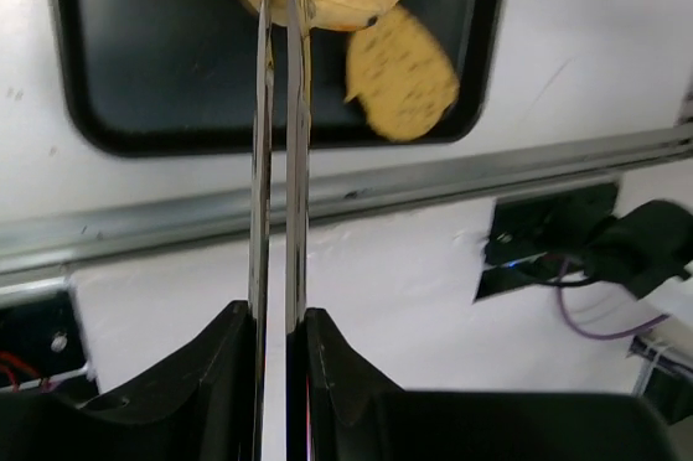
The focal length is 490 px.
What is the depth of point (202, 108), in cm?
35.4
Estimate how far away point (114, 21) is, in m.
0.310
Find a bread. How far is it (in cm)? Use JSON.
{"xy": [402, 79], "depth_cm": 38.7}
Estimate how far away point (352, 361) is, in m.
0.097
